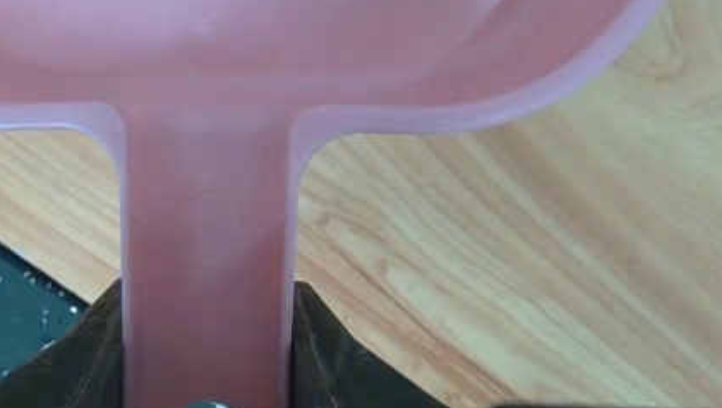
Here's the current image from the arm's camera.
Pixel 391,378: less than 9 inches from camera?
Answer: Yes
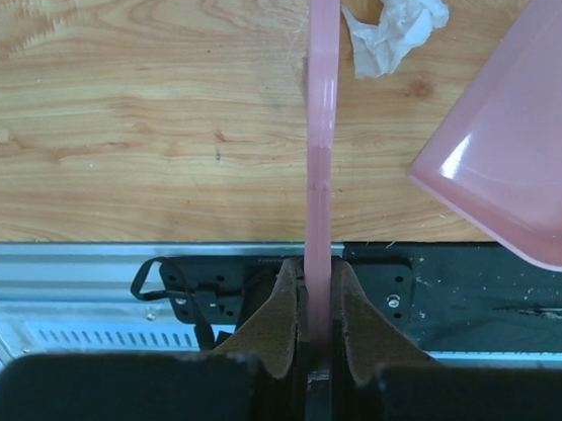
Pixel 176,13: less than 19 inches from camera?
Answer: Yes
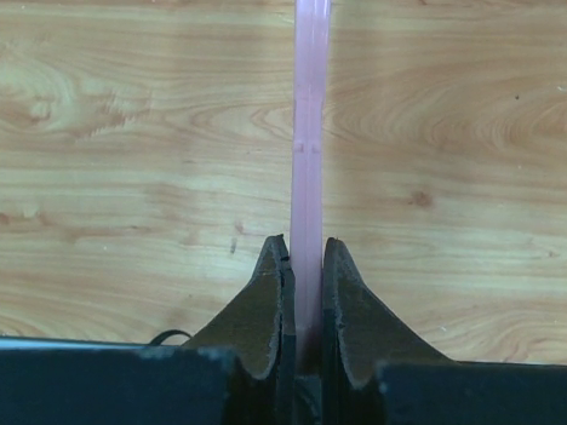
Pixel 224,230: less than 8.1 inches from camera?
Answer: No
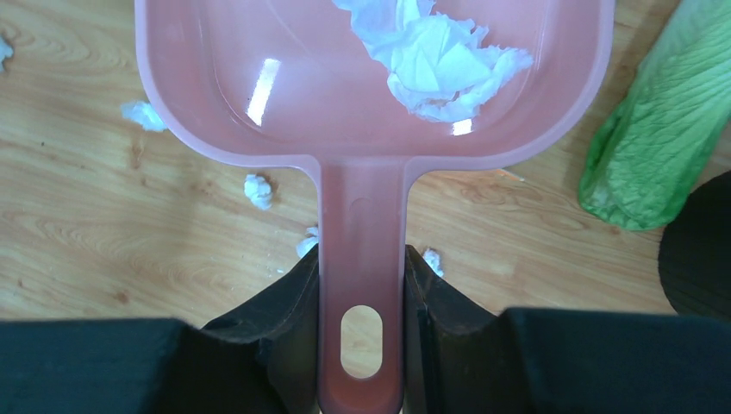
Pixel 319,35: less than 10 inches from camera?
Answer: Yes
